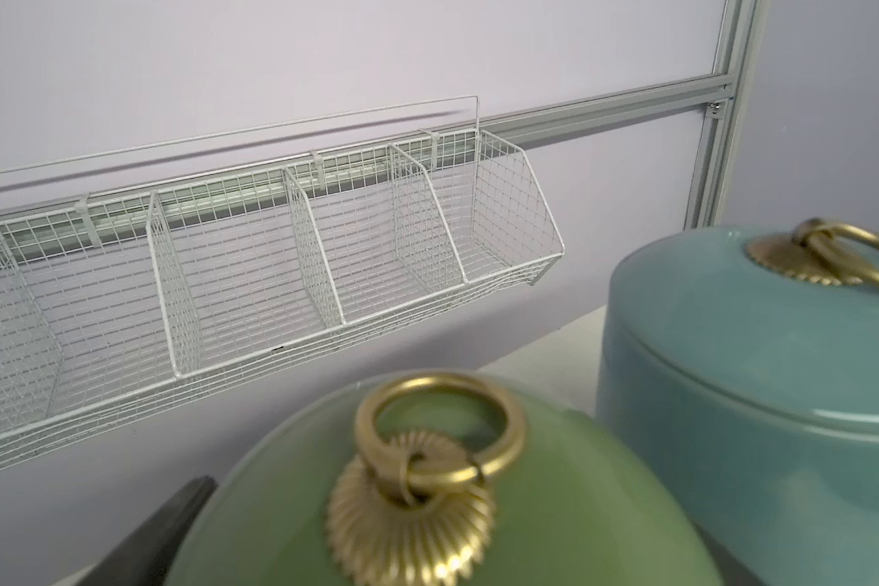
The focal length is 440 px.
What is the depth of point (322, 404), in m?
0.081
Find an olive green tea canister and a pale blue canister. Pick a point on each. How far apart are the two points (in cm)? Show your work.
Olive green tea canister: at (438, 511), depth: about 5.5 cm
Pale blue canister: at (813, 389), depth: about 8.0 cm
Difference across the image: about 7.0 cm
Depth difference = 8.0 - 5.5 = 2.5 cm
Total distance = sqrt(difference across the image^2 + depth difference^2) = sqrt(7.0^2 + 2.5^2) = 7.4 cm
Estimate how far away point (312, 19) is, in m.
0.394
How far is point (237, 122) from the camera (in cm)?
39.5
